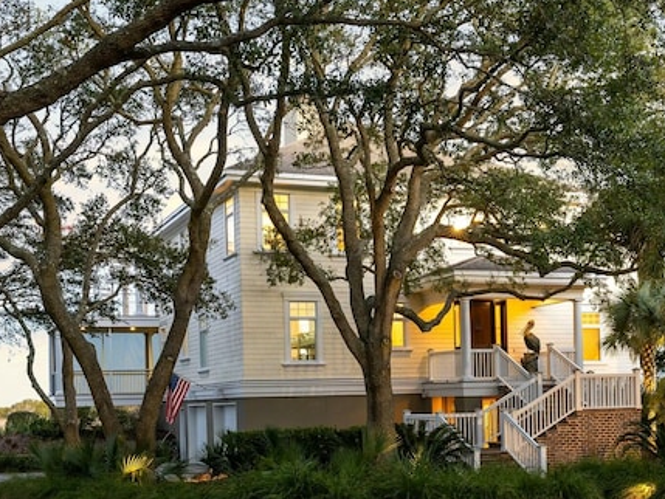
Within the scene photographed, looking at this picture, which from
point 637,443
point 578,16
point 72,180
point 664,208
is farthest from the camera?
point 72,180

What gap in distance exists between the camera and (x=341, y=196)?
2100 cm

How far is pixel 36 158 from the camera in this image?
2544 centimetres

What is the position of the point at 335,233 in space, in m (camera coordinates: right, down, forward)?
(0.08, -0.42, 29.69)

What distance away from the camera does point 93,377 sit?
20.5 metres

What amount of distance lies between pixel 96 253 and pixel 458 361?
32.5 feet

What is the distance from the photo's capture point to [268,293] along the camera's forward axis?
3025cm

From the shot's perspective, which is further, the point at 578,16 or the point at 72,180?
the point at 72,180

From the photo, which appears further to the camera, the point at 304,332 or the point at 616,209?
the point at 304,332

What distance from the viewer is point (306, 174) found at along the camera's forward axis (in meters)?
30.4

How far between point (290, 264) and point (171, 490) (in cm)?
942

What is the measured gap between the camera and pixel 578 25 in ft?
46.7

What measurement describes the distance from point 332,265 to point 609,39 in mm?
15195

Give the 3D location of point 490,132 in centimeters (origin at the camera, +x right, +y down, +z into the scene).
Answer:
(304, -225, 2183)

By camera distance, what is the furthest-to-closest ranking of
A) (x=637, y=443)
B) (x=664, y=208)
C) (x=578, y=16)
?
(x=637, y=443), (x=664, y=208), (x=578, y=16)

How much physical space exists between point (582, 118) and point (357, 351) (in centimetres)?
729

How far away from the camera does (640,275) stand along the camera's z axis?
65.8ft

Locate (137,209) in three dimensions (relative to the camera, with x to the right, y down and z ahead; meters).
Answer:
(-4.33, -0.88, 25.62)

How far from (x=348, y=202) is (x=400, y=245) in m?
1.25

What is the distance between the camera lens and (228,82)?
49.5 ft

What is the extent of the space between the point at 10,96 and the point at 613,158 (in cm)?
838

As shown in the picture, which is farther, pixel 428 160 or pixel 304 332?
pixel 304 332

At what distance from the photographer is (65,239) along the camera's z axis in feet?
87.1
